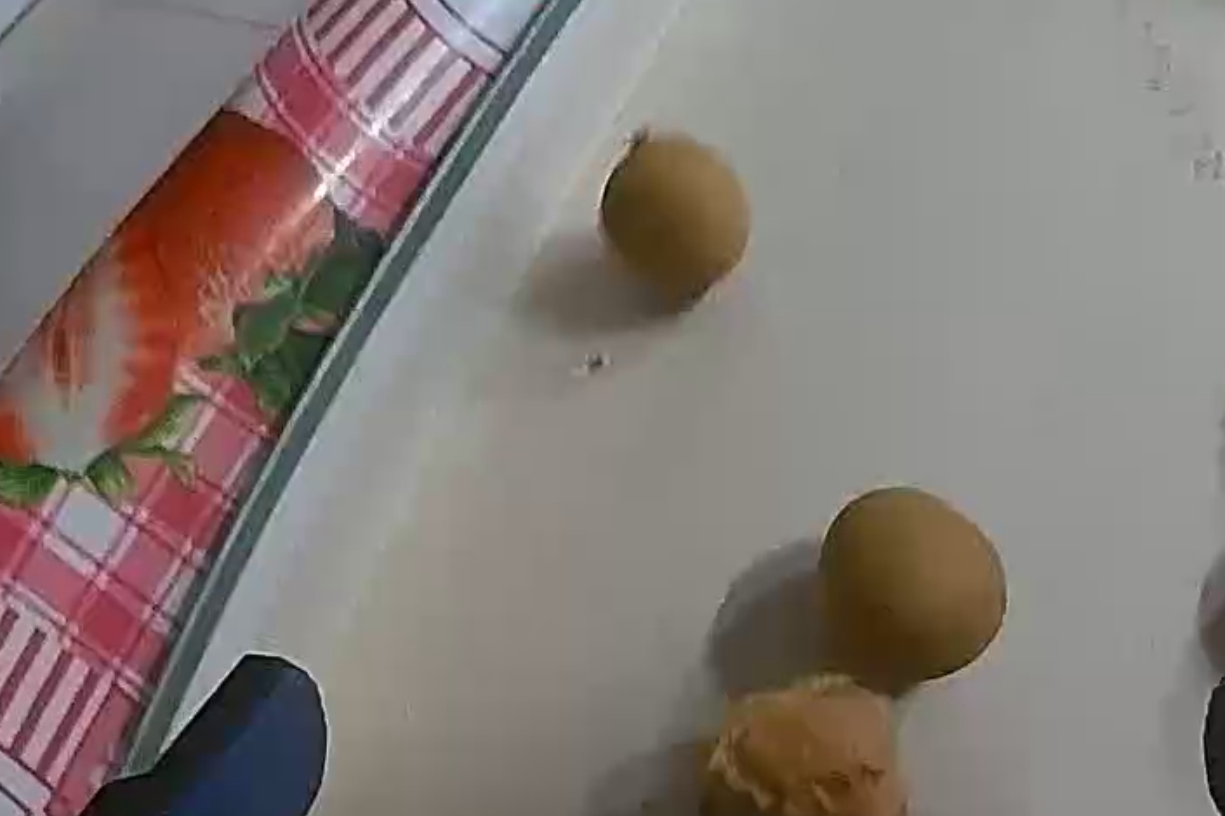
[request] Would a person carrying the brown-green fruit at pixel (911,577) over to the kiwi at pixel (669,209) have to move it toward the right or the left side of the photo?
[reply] Left
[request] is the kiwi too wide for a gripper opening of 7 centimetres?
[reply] No
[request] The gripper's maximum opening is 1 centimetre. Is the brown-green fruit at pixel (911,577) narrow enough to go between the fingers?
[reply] No
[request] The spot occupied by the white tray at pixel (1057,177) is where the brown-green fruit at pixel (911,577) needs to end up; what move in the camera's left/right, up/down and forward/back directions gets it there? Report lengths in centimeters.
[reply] Right: 3.7 centimetres, up: 6.4 centimetres, forward: 6.0 centimetres
